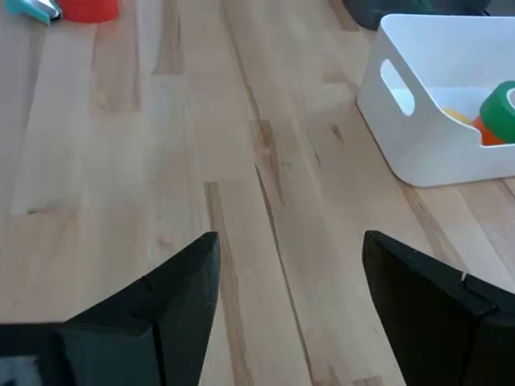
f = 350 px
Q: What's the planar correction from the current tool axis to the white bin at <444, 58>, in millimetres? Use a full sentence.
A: In the tool frame, pointing the fingers straight at the white bin at <444, 58> calls for a shift of 171mm right and 60mm up.
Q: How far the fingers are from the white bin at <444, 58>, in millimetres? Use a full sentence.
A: The white bin at <444, 58> lies roughly 338mm from the fingertips.
